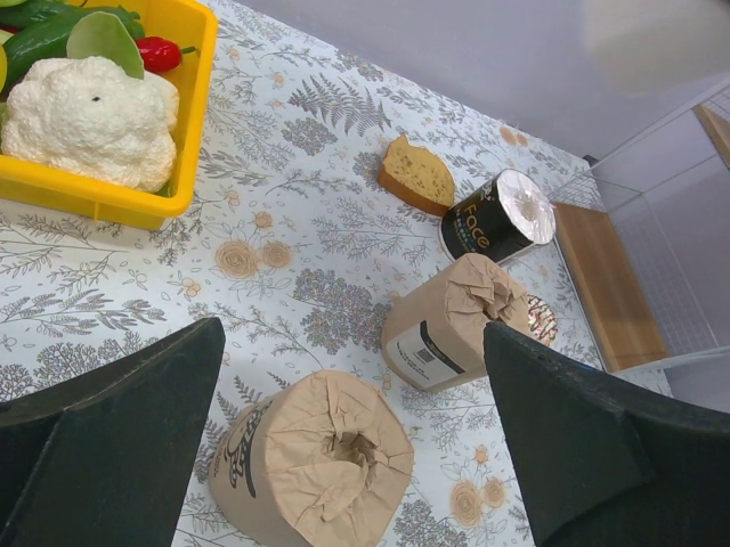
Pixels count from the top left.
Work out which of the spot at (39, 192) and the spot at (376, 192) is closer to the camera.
the spot at (39, 192)
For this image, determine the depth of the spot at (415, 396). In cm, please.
45.9 cm
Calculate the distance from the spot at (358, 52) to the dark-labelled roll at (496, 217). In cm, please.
34.4 cm
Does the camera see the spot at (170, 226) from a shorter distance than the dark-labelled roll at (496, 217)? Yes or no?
yes
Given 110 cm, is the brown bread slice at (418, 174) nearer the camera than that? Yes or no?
yes
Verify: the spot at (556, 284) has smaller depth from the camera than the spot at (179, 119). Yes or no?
no
